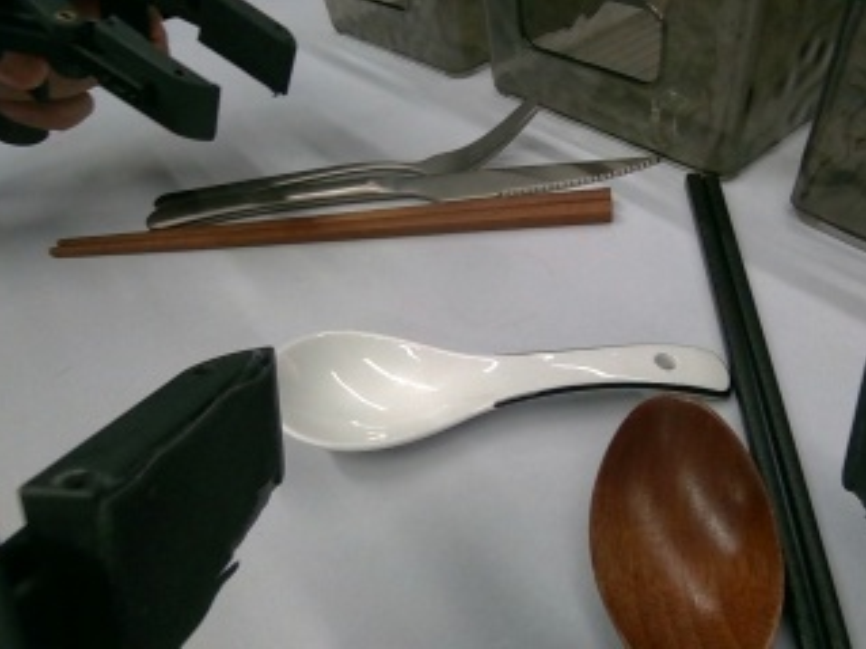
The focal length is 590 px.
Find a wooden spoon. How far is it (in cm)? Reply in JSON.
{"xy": [682, 536], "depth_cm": 13.6}
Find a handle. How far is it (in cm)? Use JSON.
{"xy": [620, 367], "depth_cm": 16.6}
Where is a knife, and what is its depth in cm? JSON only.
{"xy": [509, 180], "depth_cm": 25.6}
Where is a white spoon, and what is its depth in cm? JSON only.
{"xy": [375, 389], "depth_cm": 17.2}
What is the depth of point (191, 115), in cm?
20.0
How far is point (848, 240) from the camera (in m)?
0.205
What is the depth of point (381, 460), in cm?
17.1
